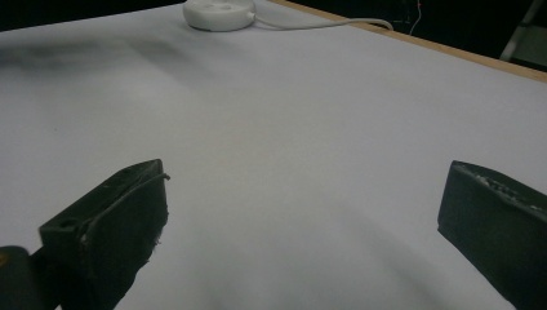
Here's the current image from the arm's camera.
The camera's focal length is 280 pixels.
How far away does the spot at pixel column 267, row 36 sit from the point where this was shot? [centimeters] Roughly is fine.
Roughly 42 centimeters.
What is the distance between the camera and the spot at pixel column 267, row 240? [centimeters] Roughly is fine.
Maybe 16 centimeters.
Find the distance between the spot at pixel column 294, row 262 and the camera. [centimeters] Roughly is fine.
Around 15 centimeters.
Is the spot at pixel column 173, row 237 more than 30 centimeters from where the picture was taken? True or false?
false
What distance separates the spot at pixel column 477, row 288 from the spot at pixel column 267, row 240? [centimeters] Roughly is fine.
roughly 11 centimeters
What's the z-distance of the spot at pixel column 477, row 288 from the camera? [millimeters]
Maybe 144 millimeters.
